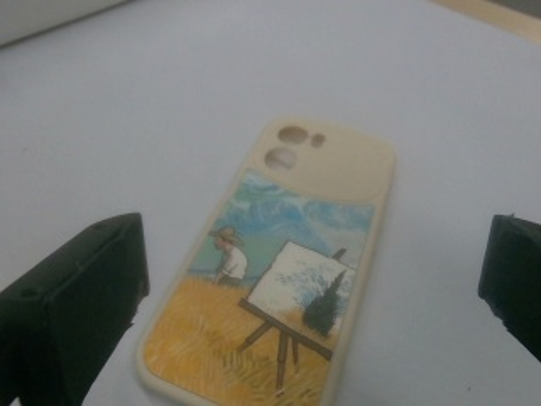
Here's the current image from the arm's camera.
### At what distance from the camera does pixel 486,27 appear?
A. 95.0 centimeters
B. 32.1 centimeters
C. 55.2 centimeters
B

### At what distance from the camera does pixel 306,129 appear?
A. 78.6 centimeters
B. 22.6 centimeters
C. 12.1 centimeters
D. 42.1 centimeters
B

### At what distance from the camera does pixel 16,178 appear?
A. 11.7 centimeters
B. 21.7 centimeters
B

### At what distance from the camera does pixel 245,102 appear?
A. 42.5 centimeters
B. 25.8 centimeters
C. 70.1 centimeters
B

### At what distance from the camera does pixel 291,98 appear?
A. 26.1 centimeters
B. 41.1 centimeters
A

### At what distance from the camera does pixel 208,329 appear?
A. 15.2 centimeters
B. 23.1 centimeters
A

